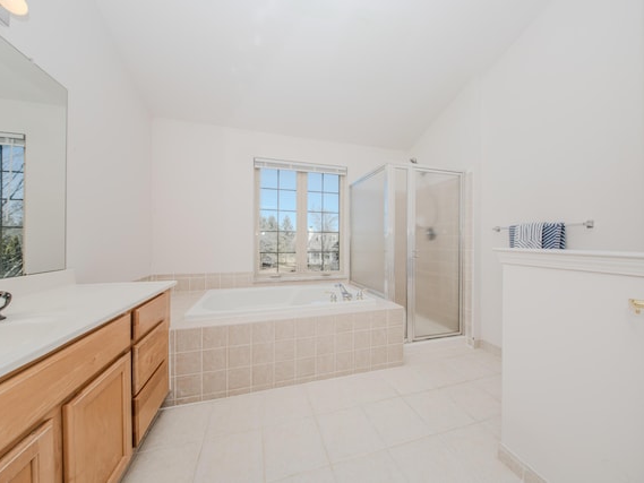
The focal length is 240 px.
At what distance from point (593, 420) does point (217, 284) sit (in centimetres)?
277

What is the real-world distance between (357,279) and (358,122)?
72.6 inches

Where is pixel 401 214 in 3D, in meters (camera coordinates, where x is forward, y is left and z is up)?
(2.48, -0.81, 0.28)

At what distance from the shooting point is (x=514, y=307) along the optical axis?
1107 millimetres

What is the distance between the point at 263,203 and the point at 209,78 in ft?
4.18

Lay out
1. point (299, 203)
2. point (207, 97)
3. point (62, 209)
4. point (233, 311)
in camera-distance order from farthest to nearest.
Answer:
point (299, 203) → point (207, 97) → point (233, 311) → point (62, 209)

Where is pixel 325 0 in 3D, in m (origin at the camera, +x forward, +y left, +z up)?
(1.72, -0.02, 1.71)

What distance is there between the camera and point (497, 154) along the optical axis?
7.19 feet

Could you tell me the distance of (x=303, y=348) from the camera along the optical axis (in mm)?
1768

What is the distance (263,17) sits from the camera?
1.77 m

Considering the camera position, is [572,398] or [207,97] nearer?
[572,398]

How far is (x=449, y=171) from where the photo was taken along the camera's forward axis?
8.37ft

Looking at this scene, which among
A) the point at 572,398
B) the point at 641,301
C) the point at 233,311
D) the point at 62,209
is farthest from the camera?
the point at 233,311

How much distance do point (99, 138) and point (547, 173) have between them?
3.18 meters

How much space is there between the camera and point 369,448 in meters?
1.23

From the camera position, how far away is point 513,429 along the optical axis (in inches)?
43.9

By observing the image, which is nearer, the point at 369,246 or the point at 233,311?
the point at 233,311

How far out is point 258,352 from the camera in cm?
167

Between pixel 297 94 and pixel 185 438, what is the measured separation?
2.79 m

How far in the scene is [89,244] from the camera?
4.95 feet

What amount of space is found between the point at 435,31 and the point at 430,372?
2.74 metres

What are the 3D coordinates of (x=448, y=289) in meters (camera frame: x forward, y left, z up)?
(2.59, -1.35, -0.51)

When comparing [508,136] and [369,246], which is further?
[369,246]
